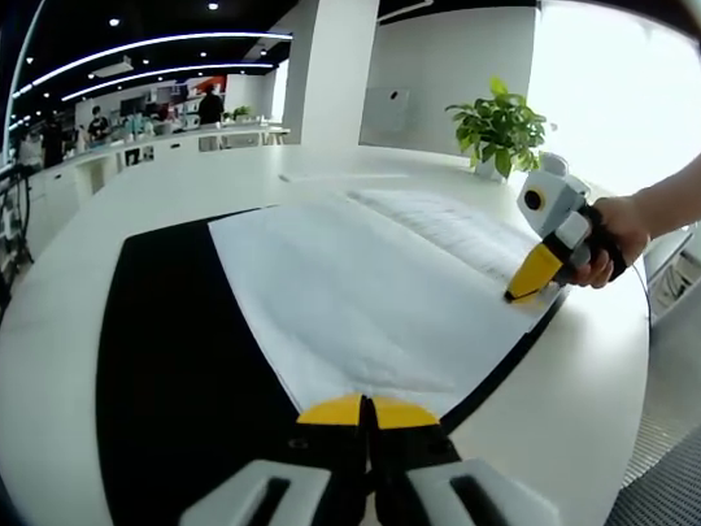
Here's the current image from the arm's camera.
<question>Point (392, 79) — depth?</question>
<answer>about 3072 mm</answer>
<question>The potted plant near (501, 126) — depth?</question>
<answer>about 706 mm</answer>
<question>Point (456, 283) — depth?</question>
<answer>about 206 mm</answer>
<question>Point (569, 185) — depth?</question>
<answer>about 198 mm</answer>
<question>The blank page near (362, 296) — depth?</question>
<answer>about 190 mm</answer>
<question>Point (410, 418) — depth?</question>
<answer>about 84 mm</answer>
